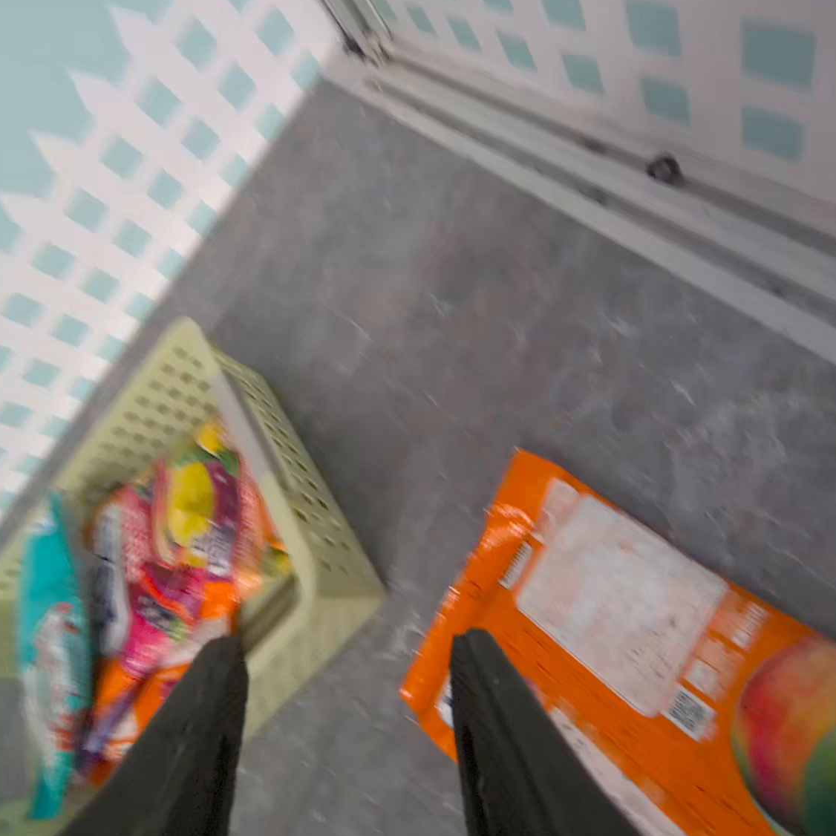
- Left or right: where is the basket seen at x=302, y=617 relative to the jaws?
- Left.
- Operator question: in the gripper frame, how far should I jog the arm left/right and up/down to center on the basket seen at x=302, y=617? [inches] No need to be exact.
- Left: 1 inch and down: 4 inches.
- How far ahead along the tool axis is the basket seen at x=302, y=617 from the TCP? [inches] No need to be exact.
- 4 inches.
